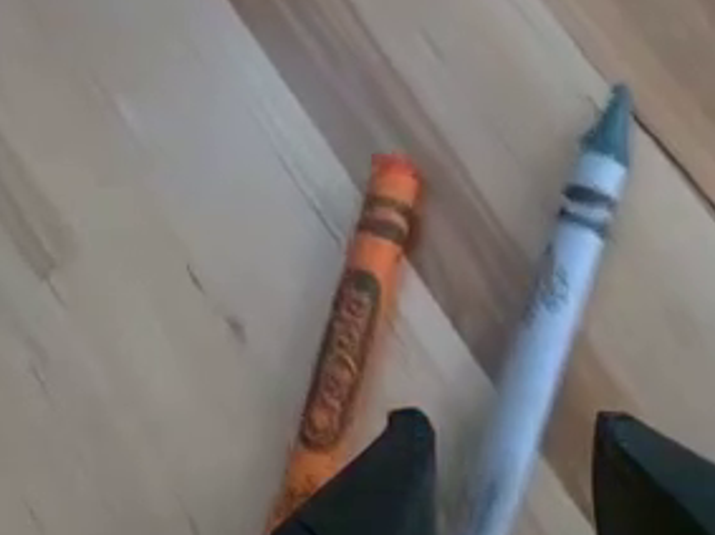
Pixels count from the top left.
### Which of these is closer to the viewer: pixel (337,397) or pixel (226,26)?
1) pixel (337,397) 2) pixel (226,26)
1

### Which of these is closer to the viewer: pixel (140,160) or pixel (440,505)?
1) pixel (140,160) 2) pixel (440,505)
2

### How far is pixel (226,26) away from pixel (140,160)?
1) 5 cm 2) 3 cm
2

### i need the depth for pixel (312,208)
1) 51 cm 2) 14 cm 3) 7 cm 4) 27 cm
2

